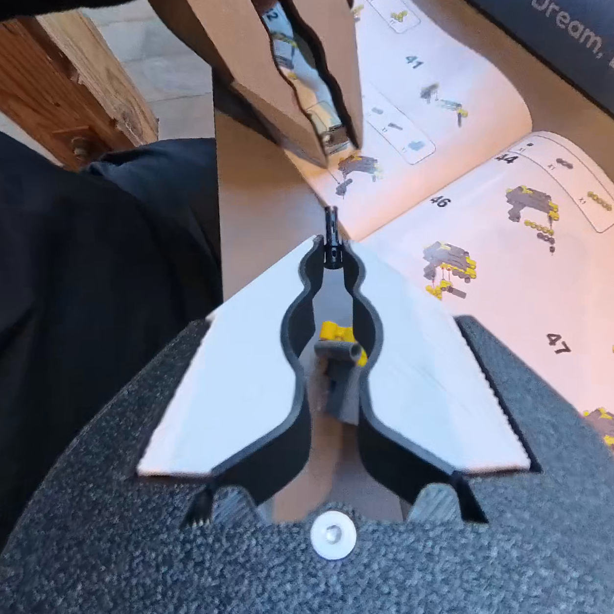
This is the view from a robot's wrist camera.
Looking at this photo, is pixel (136, 52) farther from the camera than pixel (219, 318)?
=> yes
What's the camera depth reading for pixel (505, 248) (mm)? Answer in a sentence.
=> Pixel (505, 248) is at a depth of 188 millimeters.
In this picture, how far from the camera is pixel (457, 84) (mm)? Answer in a sentence.
=> The z-distance from the camera to pixel (457, 84) is 216 millimeters.
If I'm looking through this camera, how far away is pixel (605, 463) (mm)? Answer in a sentence.
=> The distance between the lens and pixel (605, 463) is 63 millimeters.
distance from camera to pixel (513, 425) (mm)? Answer in a sentence.
=> The estimated depth of pixel (513, 425) from the camera is 69 millimeters.
